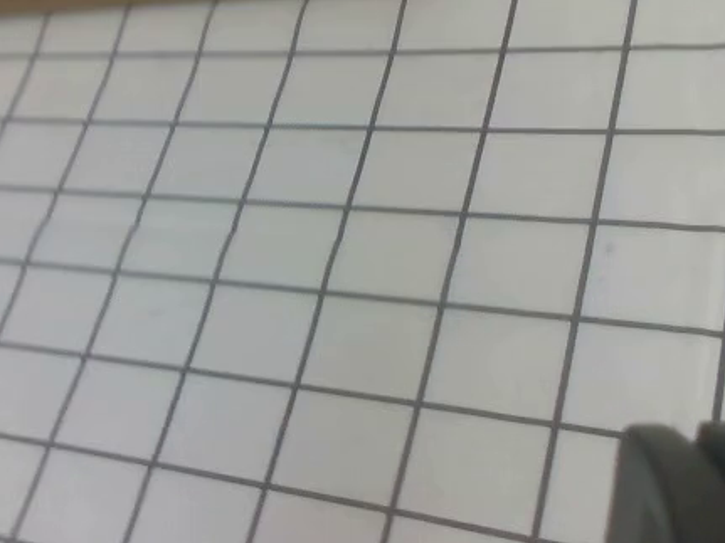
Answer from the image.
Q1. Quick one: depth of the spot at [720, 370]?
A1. The spot at [720, 370] sits about 33.5 centimeters away.

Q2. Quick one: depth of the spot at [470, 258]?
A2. The spot at [470, 258] sits about 38.2 centimeters away.

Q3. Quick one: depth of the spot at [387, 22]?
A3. The spot at [387, 22] sits about 45.3 centimeters away.

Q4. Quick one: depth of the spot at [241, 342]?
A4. The spot at [241, 342] sits about 39.5 centimeters away.

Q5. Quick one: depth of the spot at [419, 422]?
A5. The spot at [419, 422] sits about 35.6 centimeters away.

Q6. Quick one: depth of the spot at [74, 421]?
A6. The spot at [74, 421] sits about 40.1 centimeters away.

